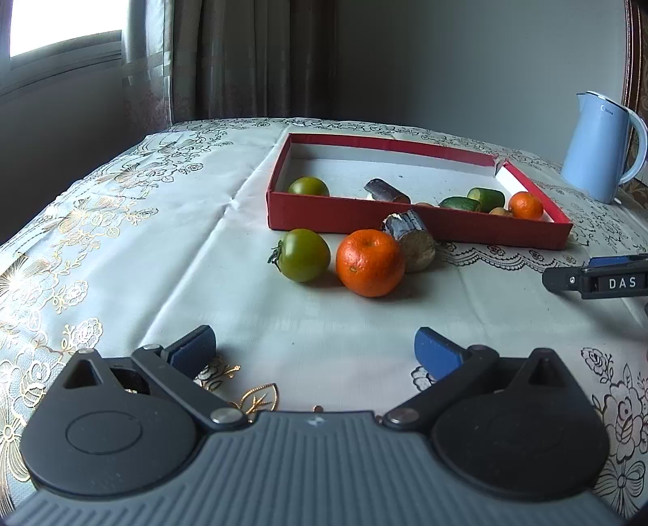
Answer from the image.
Depth reading at the green tomato at x=304, y=255 (cm)? 18.7
Length of the straight line joining the dark cut chunk at x=411, y=238 and the orange at x=370, y=262 (cm)? 4.6
What depth would a depth sensor at the camera report for the surface at x=378, y=182 (cm)? 25.2
What's the distance to the surface at x=60, y=188 from the camera position (cm)? 55.4
If I drew a straight line from the surface at x=151, y=27 to the green tomato at x=304, y=255, how long would it be (cm)? 75.7
